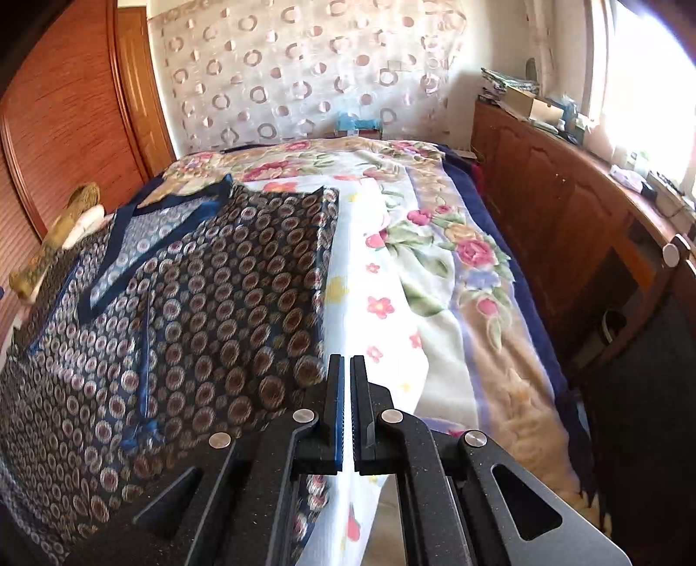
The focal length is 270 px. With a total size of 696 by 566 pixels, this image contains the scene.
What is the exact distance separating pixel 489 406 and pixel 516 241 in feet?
3.836

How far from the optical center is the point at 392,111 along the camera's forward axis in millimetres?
1549

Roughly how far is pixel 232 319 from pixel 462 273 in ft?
1.715

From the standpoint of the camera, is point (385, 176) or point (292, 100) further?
point (292, 100)

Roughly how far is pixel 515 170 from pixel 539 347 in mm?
1199

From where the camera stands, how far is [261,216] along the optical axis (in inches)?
9.69

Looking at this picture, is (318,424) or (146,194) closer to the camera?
(318,424)

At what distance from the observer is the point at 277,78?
1.366m

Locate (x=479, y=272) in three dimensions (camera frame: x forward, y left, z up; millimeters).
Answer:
(571, -308, 60)

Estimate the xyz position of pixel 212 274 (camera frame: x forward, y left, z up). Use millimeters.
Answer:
(216, 119, 22)

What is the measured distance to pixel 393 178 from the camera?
0.883 m

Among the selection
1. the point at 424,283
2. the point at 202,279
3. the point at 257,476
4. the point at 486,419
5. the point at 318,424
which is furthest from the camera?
the point at 424,283

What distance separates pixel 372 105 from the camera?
1534mm

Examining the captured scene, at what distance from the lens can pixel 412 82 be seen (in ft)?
4.472

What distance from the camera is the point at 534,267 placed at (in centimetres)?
106.5

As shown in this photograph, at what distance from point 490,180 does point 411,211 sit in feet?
3.783

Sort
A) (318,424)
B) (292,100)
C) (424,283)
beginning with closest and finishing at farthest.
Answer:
(318,424)
(424,283)
(292,100)

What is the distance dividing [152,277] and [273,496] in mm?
254

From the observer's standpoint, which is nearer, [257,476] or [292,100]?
[257,476]

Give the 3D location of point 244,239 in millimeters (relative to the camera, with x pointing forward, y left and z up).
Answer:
(234, 96, 55)

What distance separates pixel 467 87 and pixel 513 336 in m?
1.899

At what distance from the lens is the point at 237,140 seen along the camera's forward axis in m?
1.723

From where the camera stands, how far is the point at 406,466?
5.7 centimetres
